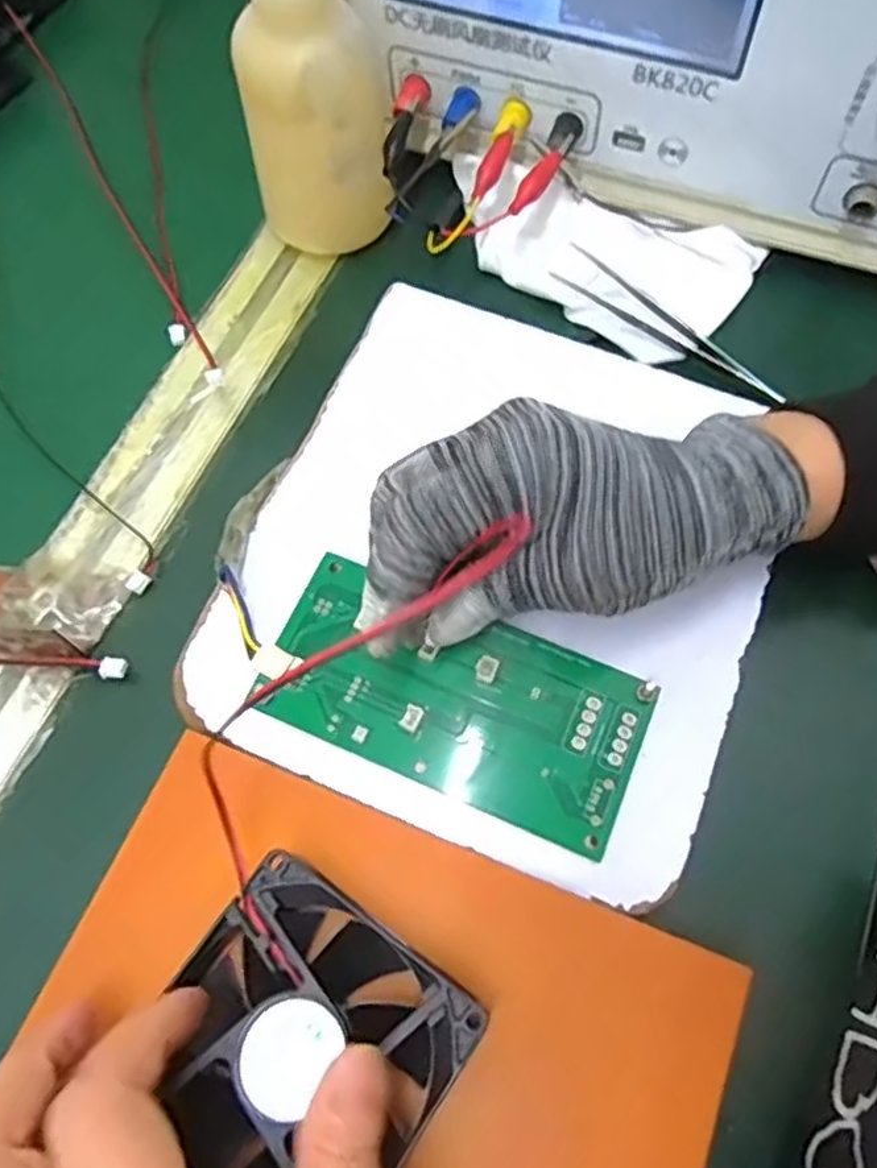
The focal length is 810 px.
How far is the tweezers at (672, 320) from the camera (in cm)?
36.1
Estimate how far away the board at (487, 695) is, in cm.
28.9
